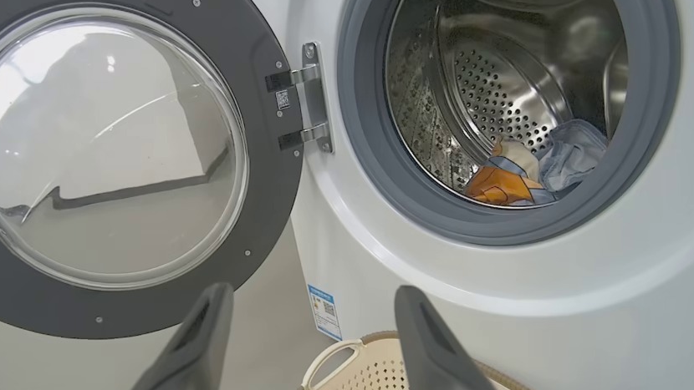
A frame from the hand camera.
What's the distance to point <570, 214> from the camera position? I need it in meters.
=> about 0.384 m
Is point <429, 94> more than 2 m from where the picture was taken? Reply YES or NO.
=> NO
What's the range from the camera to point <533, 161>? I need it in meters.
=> about 0.524 m
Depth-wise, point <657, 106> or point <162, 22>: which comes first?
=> point <657, 106>
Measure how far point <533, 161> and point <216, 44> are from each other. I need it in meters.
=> about 0.390 m
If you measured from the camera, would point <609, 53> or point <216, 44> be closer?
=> point <216, 44>
